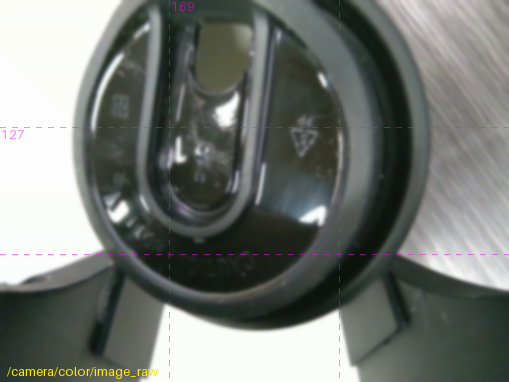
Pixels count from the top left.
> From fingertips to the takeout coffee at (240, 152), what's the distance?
Approx. 8.5 cm
